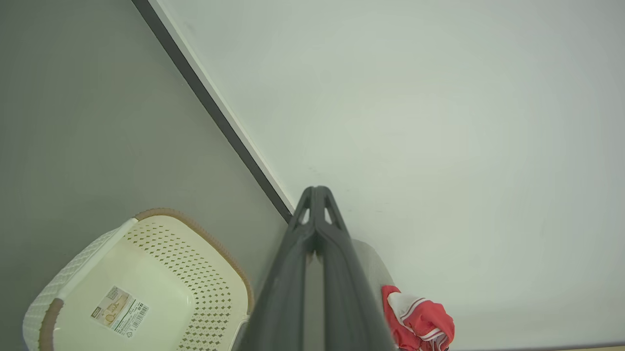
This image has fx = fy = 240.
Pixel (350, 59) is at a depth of 54.2 centimeters.
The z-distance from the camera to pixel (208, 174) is 66.6 centimeters.
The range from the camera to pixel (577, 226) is 70.2 centimeters.
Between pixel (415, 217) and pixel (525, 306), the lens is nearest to pixel (415, 217).
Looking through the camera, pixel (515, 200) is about 69.0 centimeters away.
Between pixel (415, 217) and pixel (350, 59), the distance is 52.5 centimeters.
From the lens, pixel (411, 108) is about 58.8 centimeters away.
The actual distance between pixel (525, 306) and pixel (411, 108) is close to 106.2 centimeters.
